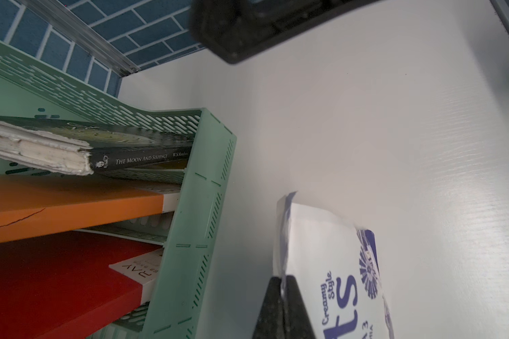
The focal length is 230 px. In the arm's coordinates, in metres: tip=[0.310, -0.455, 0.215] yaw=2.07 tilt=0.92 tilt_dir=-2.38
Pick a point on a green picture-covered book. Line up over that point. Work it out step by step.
Green picture-covered book: at (76, 148)
Spot straight below the gripper: (282, 279)
Offset right in the picture: about -0.159 m
Offset up in the picture: about 0.079 m
Picture right, in the arm's axes = (cos(yaw), sin(yaw)) = (cos(2.07), sin(2.07)) = (-0.479, 0.878)
Picture up, in the arm's axes = (-sin(yaw), cos(yaw)) = (-0.878, -0.479)
Move = offset right * picture right + offset up * picture up = -0.159 * (-0.479, 0.878) + 0.079 * (-0.878, -0.479) = (0.007, -0.177) m
Goal = tip + move = (0.310, -0.455) + (0.007, -0.177) = (0.317, -0.632) m
Length of the move = sqrt(0.007^2 + (-0.177)^2) = 0.177 m
Lined up before moving (within 0.02 m)? 0.177 >= 0.02, so no
